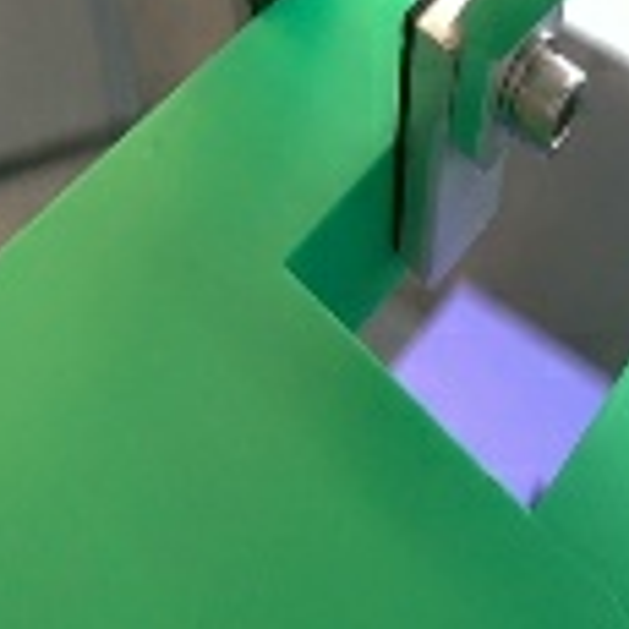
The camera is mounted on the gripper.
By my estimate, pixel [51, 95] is 48 cm from the camera.
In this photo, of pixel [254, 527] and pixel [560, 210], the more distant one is pixel [560, 210].
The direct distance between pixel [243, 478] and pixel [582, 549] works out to 4 cm.
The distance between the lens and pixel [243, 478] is 10 cm.
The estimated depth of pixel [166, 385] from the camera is 11 cm.
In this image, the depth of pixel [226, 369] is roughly 11 cm.
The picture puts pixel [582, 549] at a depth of 10 cm.
